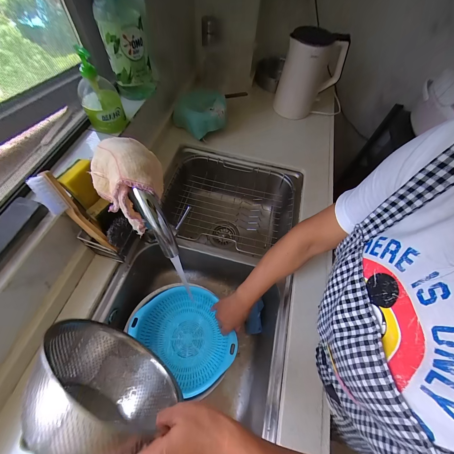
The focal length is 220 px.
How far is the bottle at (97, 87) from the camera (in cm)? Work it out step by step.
Edges: (75, 45), (119, 133)
Real size across the line of sight ≈ 20.8 cm
Size in the image = sqrt((119 - 75)^2 + (133 - 45)^2) = 98 px
Distance from the camera = focal length * real size / size in the image = 220 * 20.8 / 98 = 46.7 cm
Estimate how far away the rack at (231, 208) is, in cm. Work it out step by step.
Edges: (165, 189), (297, 219)
Real size across the line of sight ≈ 42.9 cm
Size in the image = sqrt((297 - 165)^2 + (219 - 189)^2) = 135 px
Distance from the camera = focal length * real size / size in the image = 220 * 42.9 / 135 = 69.9 cm
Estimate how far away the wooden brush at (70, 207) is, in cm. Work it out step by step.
Edges: (40, 172), (115, 252)
Real size across the line of sight ≈ 21.4 cm
Size in the image = sqrt((115 - 40)^2 + (252 - 172)^2) = 110 px
Distance from the camera = focal length * real size / size in the image = 220 * 21.4 / 110 = 42.8 cm
